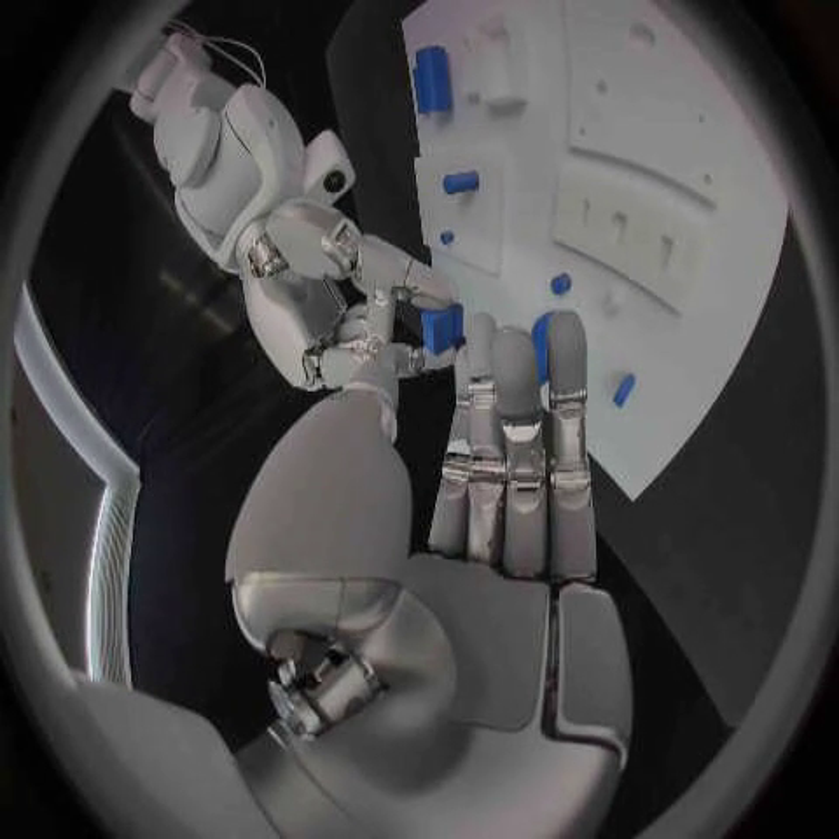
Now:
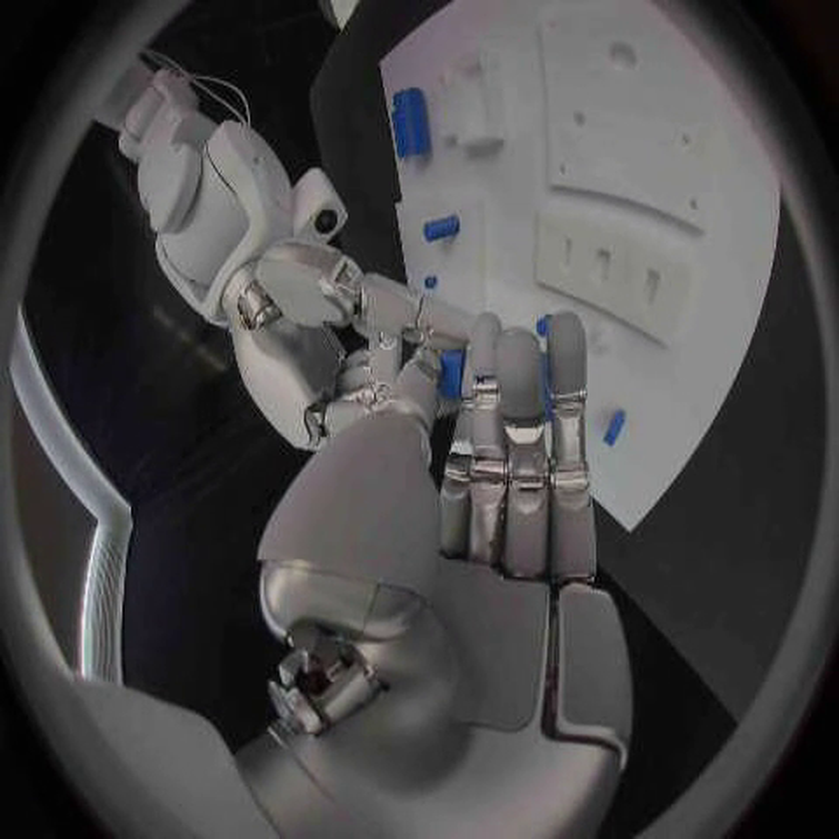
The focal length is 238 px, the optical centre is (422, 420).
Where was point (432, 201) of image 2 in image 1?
[452, 156]
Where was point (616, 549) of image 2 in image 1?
[617, 515]
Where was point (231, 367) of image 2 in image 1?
[239, 325]
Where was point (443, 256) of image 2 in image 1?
[461, 209]
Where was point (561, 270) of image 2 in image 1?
[578, 229]
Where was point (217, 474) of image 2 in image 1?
[224, 431]
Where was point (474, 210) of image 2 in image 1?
[494, 167]
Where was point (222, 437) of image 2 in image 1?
[229, 395]
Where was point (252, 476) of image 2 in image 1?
[259, 432]
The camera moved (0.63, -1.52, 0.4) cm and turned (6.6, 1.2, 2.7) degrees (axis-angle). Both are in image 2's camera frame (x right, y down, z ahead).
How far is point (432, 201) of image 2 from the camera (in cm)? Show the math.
Same point in image 1: (452, 156)
Lens distortion: too large to triangulate
Depth ≈ 22.1 cm
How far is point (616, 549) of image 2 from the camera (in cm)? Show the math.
Same point in image 1: (617, 515)
Lens distortion: too large to triangulate
Depth ≈ 20.7 cm
